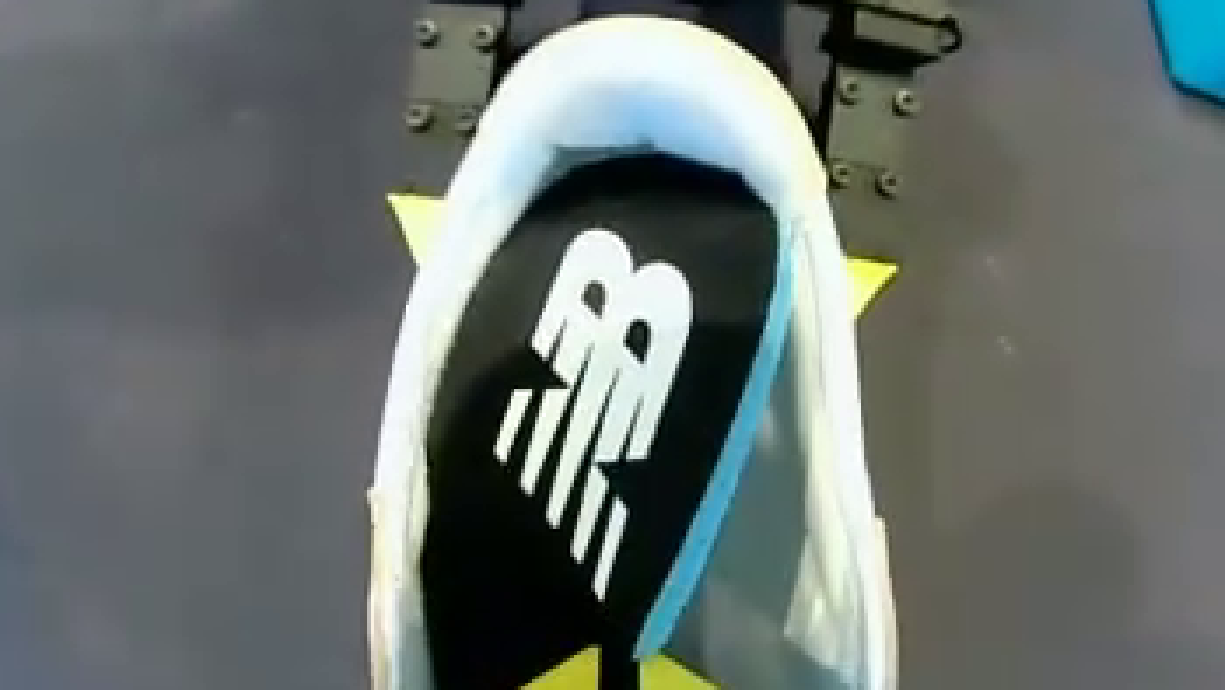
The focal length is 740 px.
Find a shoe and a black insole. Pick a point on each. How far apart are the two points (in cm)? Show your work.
Shoe: at (624, 464), depth ≈ 11.5 cm
Black insole: at (617, 316), depth ≈ 11.7 cm
Difference across the image ≈ 2.3 cm
Depth difference = 11.7 - 11.5 = 0.2 cm
Straight-line distance = √(difference across the image² + depth difference²) = √(2.3² + 0.2²) = 2.3 cm
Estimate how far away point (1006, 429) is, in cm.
21.7
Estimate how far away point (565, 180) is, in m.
0.121
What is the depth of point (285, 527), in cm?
21.8
